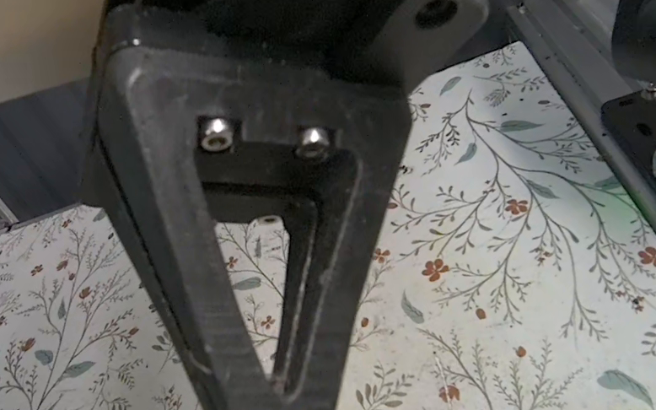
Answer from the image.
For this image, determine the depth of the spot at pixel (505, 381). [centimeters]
36.3

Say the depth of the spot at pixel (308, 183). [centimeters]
13.4

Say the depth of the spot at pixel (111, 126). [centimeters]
10.8

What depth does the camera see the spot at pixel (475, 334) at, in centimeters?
39.2

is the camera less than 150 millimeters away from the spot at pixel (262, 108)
yes

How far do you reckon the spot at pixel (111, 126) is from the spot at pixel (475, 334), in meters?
0.329

